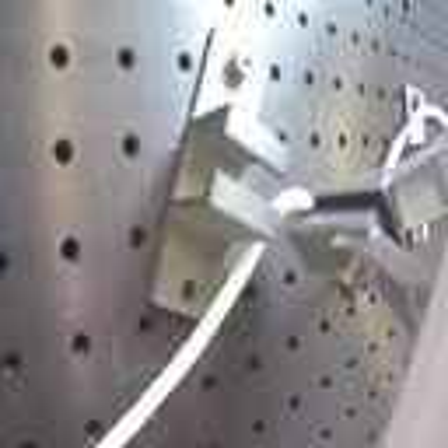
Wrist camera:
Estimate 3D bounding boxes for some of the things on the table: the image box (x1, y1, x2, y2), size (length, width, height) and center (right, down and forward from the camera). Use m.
- gray plastic bracket: [150, 28, 290, 318]; [0.091, 0.028, 0.028]; [0.002, -0.018, 0.134] m

